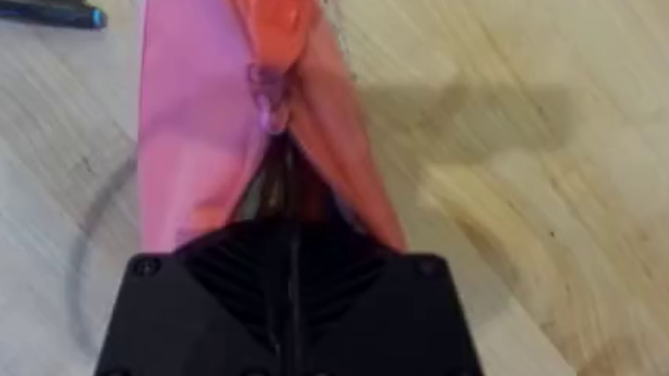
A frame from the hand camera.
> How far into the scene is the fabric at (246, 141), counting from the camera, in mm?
179 millimetres
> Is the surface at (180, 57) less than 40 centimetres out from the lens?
yes
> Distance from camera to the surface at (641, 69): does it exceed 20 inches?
no
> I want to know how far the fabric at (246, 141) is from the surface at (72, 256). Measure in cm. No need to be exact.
13 centimetres
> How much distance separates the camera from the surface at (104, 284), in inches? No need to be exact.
10 inches
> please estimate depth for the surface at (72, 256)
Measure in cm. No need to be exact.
26 centimetres
